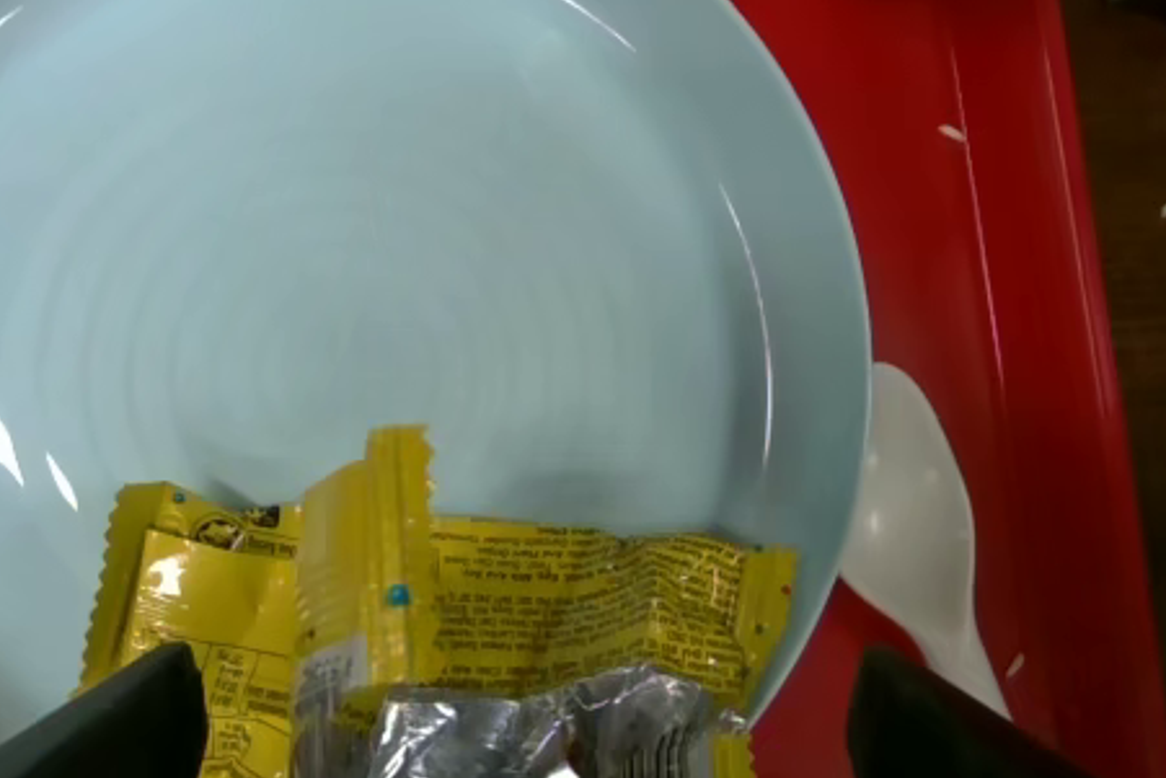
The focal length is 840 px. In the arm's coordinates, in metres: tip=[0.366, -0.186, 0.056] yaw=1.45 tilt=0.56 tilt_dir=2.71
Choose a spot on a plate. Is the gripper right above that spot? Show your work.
Plate: at (197, 195)
Where the gripper would land: (464, 596)
Offset right in the picture: about -0.049 m
Offset up in the picture: about 0.071 m
Picture right, in the arm's axes = (cos(yaw), sin(yaw)) = (cos(1.45), sin(1.45)) = (0.121, 0.993)
Picture up, in the arm's axes = (-sin(yaw), cos(yaw)) = (-0.993, 0.121)
Move = offset right * picture right + offset up * picture up = -0.049 * (0.121, 0.993) + 0.071 * (-0.993, 0.121) = (-0.076, -0.040) m
New position = tip + move = (0.366, -0.186) + (-0.076, -0.040) = (0.290, -0.226) m
Distance to move = sqrt((-0.076)^2 + (-0.040)^2) = 0.086 m
Lined up (within 0.02 m)? 0.086 >= 0.02, so no
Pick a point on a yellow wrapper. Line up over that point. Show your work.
Yellow wrapper: at (190, 593)
Where the gripper would land: (464, 596)
Offset right in the picture: about -0.045 m
Offset up in the picture: about 0.004 m
Picture right, in the arm's axes = (cos(yaw), sin(yaw)) = (cos(1.45), sin(1.45)) = (0.121, 0.993)
Picture up, in the arm's axes = (-sin(yaw), cos(yaw)) = (-0.993, 0.121)
Move = offset right * picture right + offset up * picture up = -0.045 * (0.121, 0.993) + 0.004 * (-0.993, 0.121) = (-0.009, -0.044) m
New position = tip + move = (0.366, -0.186) + (-0.009, -0.044) = (0.357, -0.230) m
Distance to move = sqrt((-0.009)^2 + (-0.044)^2) = 0.045 m
Lined up before moving (within 0.02 m)? 0.045 >= 0.02, so no
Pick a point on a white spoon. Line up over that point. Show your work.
White spoon: at (908, 554)
Where the gripper would land: (464, 596)
Offset right in the picture: about 0.086 m
Offset up in the picture: about 0.007 m
Picture right, in the arm's axes = (cos(yaw), sin(yaw)) = (cos(1.45), sin(1.45)) = (0.121, 0.993)
Picture up, in the arm's axes = (-sin(yaw), cos(yaw)) = (-0.993, 0.121)
Move = offset right * picture right + offset up * picture up = 0.086 * (0.121, 0.993) + 0.007 * (-0.993, 0.121) = (0.003, 0.086) m
New position = tip + move = (0.366, -0.186) + (0.003, 0.086) = (0.369, -0.100) m
Distance to move = sqrt(0.003^2 + 0.086^2) = 0.086 m
Lined up before moving (within 0.02 m)? 0.086 >= 0.02, so no
